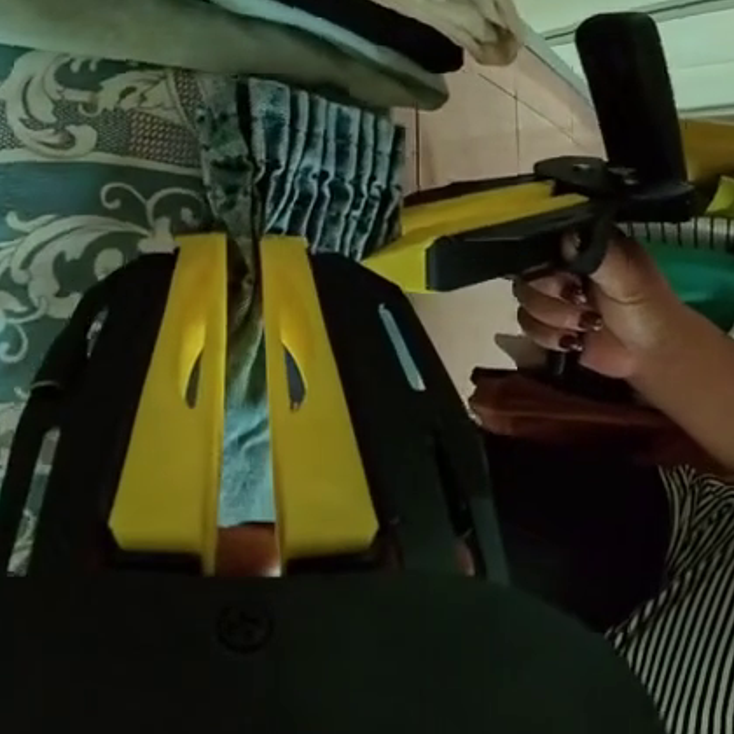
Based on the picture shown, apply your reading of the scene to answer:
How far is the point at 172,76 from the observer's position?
224 mm

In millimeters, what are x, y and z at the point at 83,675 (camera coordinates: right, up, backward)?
(-29, -38, -45)

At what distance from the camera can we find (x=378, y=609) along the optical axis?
0.194 ft

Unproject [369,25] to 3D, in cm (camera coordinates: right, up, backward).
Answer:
(1.2, 20.8, -25.9)

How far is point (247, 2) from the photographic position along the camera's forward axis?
212mm

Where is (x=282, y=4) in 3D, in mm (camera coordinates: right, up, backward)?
(-38, 197, -219)

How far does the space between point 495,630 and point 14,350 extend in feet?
0.752

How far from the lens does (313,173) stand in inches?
9.40

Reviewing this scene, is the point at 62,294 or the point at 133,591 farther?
the point at 62,294

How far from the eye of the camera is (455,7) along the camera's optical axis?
0.824 ft

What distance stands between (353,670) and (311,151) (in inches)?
9.35

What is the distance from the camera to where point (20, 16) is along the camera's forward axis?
0.147m

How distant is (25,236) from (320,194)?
0.151 m

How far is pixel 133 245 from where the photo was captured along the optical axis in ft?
0.755

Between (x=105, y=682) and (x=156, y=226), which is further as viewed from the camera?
(x=156, y=226)

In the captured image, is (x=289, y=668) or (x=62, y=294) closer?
(x=289, y=668)

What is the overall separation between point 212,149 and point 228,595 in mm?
238

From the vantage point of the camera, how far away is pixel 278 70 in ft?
0.859

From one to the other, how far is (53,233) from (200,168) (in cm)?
9.3

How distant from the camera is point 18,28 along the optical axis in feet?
0.491
